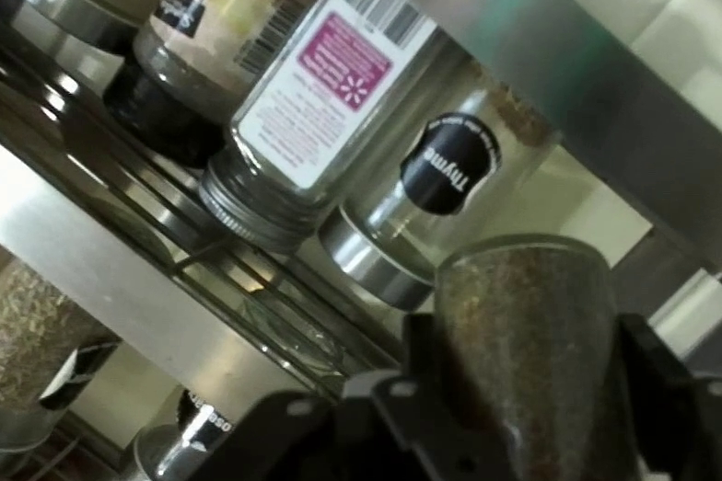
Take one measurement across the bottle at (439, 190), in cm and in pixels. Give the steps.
Real span ≈ 4.3 cm
Opposite edges: (380, 140), (483, 228)
Apparent span = √((483 − 380)² + (228 − 140)²) = 135 px
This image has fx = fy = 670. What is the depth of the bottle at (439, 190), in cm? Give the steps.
Distance = focal length × real span ÷ apparent span = 670 × 4.3 ÷ 135 = 21.3 cm
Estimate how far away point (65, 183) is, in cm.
20.7
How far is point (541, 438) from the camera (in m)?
0.133
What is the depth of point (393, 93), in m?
0.202
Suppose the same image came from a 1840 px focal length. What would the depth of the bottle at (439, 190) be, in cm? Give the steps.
Distance = focal length × real span ÷ apparent span = 1840 × 4.3 ÷ 135 = 58.6 cm
